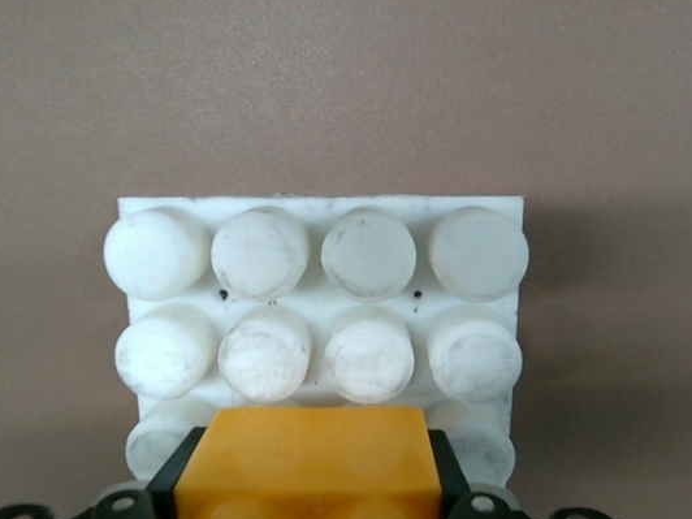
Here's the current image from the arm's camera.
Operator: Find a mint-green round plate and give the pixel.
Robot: not found
Operator: depth from camera for the spot at pixel (164, 245)
Give it in inches. Just the number.
Robot: 5.3
Operator: Where in the image can you see the yellow block?
Robot: (308, 476)
